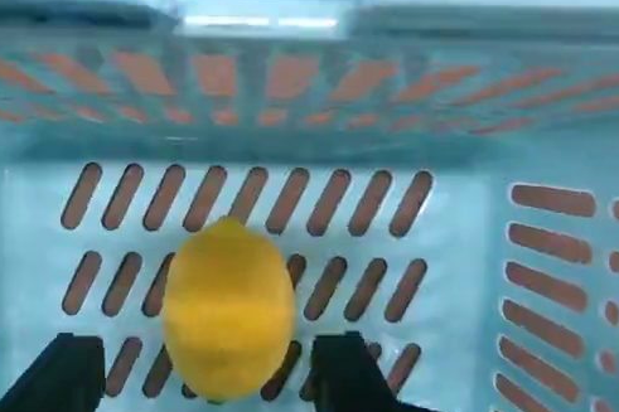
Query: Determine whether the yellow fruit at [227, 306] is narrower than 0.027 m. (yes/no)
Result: no
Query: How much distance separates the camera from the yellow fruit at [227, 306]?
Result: 0.207 m
